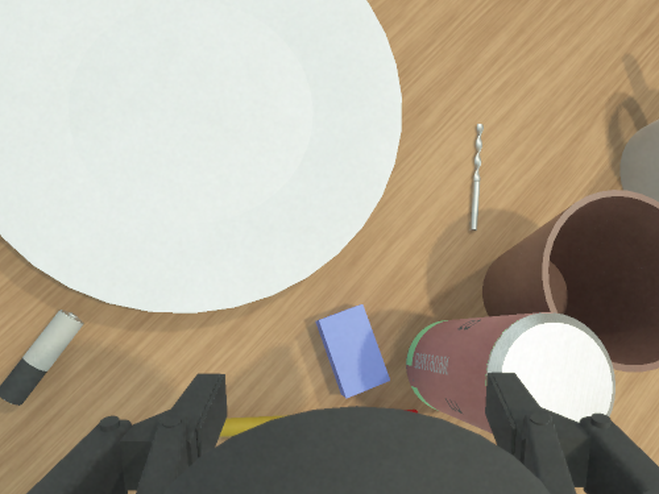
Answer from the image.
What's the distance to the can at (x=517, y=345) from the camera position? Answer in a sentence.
Seen from the camera, the can at (x=517, y=345) lies at a depth of 21.3 centimetres.
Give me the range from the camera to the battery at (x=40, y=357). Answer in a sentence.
The depth at the battery at (x=40, y=357) is 30.8 centimetres.
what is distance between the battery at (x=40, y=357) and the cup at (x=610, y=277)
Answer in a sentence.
The straight-line distance between the battery at (x=40, y=357) and the cup at (x=610, y=277) is 31.1 centimetres.
